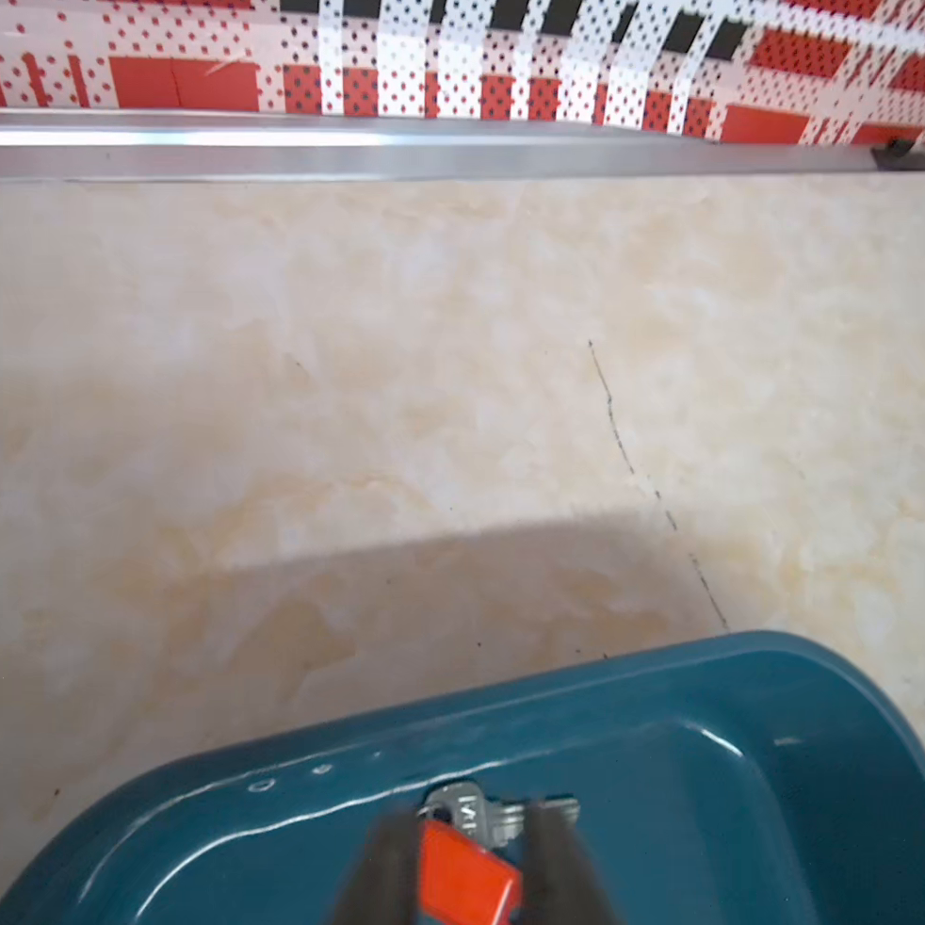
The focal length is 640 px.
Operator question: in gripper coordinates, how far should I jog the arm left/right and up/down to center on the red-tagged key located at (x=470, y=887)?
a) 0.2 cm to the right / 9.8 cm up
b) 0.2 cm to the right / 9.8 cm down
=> b
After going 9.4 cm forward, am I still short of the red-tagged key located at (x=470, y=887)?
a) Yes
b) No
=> b
